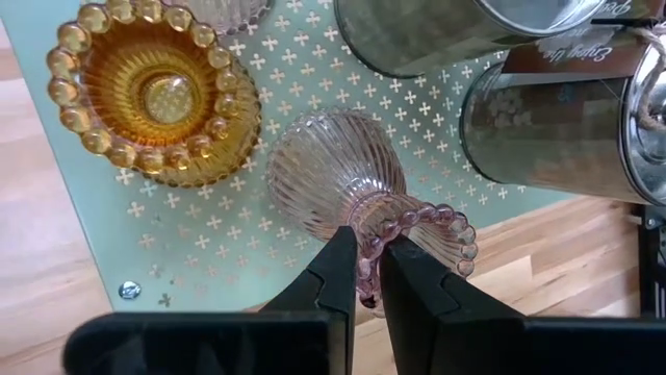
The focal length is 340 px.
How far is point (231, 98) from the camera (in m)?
0.080
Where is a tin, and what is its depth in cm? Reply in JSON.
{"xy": [554, 135], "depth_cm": 14.8}
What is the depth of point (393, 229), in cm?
9.4
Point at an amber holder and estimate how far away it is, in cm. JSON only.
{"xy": [153, 90], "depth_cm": 8.2}
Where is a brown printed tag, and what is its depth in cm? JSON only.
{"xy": [597, 51], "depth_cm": 12.7}
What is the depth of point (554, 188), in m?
0.173
